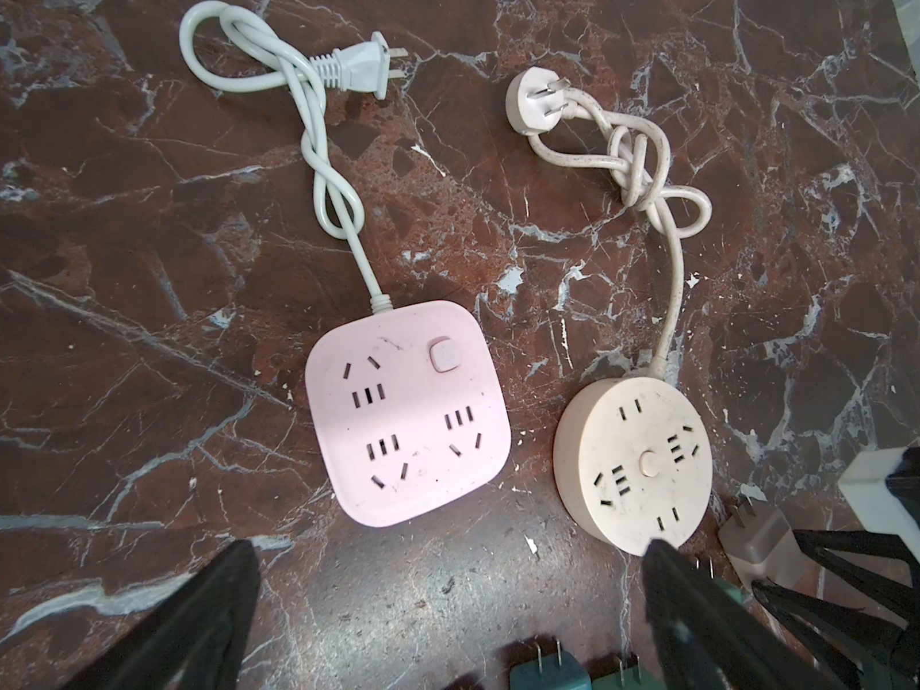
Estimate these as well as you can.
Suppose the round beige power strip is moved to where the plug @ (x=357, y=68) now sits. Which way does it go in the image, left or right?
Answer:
left
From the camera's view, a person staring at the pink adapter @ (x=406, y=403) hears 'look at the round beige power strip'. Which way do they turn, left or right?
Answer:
right
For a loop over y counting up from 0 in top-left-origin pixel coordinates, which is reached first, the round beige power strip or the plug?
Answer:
the plug
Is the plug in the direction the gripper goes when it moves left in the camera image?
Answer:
yes
